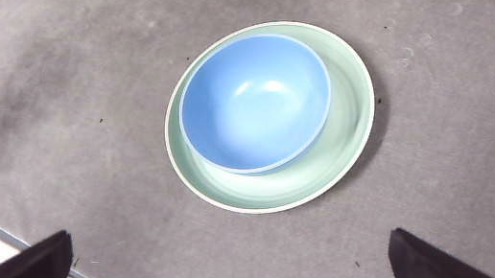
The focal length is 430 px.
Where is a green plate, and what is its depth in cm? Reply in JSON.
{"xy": [281, 189], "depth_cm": 39.7}
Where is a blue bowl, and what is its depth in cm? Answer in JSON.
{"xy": [255, 100], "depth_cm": 44.4}
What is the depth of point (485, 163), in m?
0.352
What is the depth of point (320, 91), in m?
0.395
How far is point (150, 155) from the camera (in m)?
0.460
